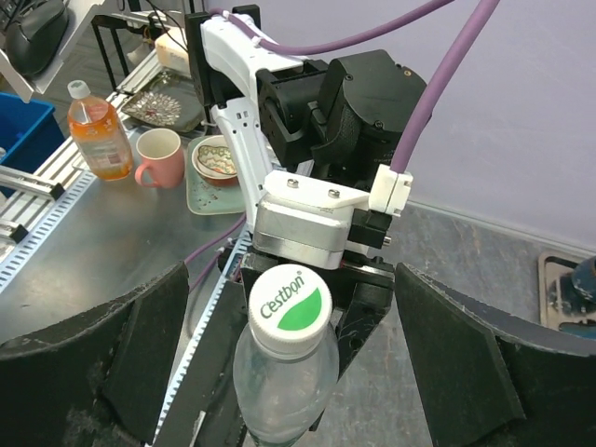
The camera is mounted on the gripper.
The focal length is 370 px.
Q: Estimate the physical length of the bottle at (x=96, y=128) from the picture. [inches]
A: 7.8
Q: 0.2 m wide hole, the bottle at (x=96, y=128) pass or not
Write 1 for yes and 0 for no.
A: 1
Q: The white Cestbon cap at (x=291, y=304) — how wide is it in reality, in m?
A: 0.030
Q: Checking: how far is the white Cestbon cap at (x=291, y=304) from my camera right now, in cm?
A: 13.5
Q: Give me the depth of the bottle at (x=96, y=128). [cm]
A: 65.2
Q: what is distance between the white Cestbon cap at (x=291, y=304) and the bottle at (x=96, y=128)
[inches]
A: 26.0
